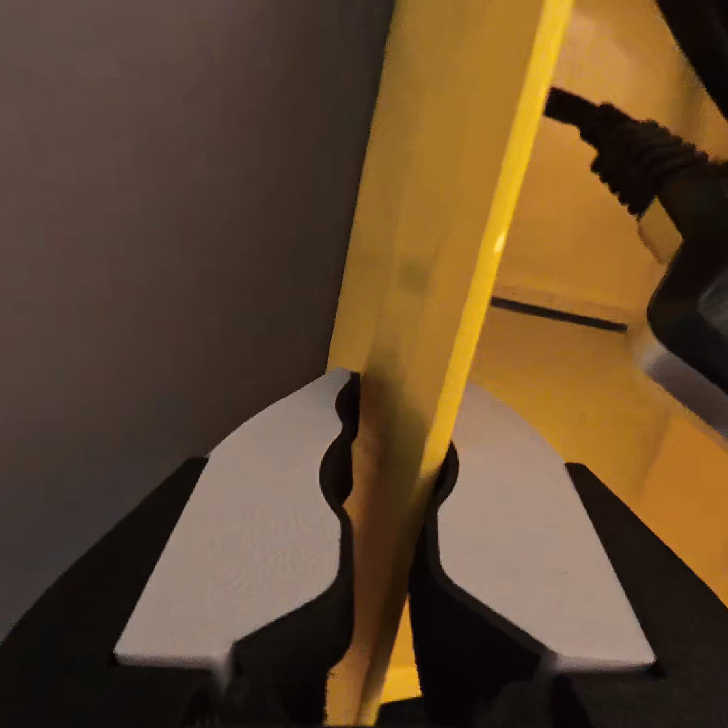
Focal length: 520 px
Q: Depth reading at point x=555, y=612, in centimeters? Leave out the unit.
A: 6.5
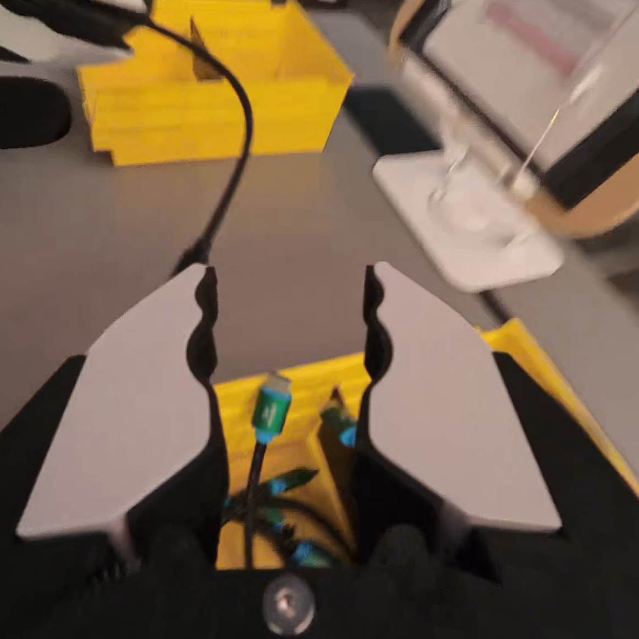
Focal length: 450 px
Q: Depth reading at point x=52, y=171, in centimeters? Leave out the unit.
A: 46.4
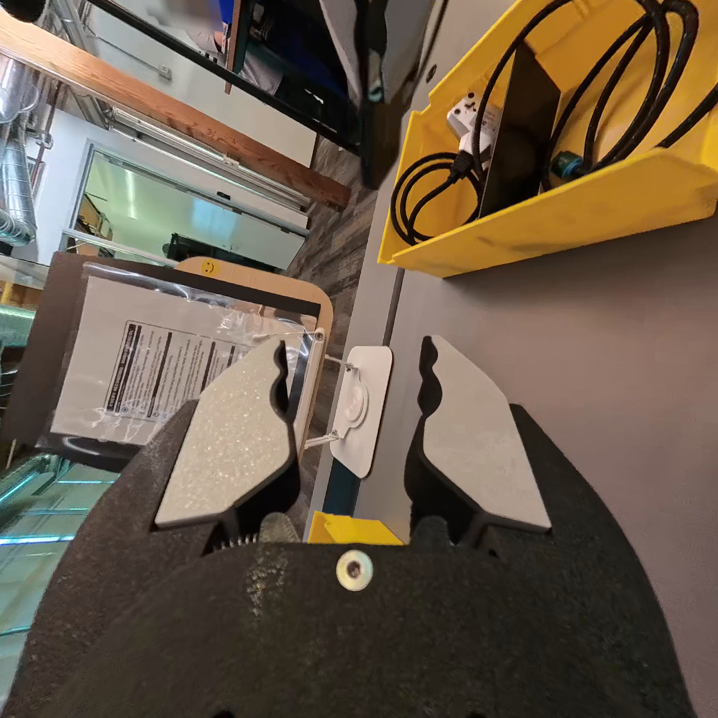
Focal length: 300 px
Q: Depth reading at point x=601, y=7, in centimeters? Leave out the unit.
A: 25.4
